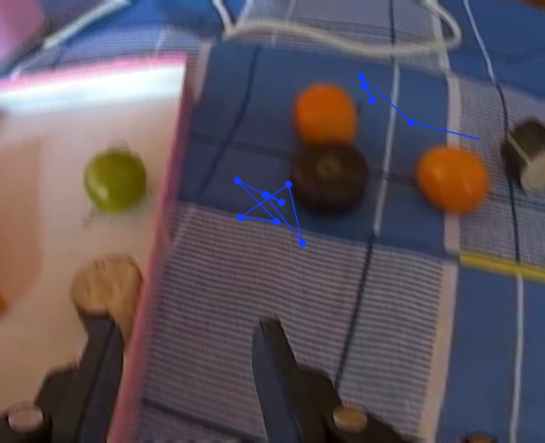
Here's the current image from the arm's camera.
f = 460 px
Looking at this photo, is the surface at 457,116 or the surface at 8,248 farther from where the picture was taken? the surface at 457,116
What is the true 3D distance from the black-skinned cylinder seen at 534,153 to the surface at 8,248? 288 mm
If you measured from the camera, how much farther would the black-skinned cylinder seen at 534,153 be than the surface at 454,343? 34 mm
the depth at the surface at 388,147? 259 mm
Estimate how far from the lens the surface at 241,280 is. 205 mm
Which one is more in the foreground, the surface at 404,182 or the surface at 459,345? the surface at 459,345
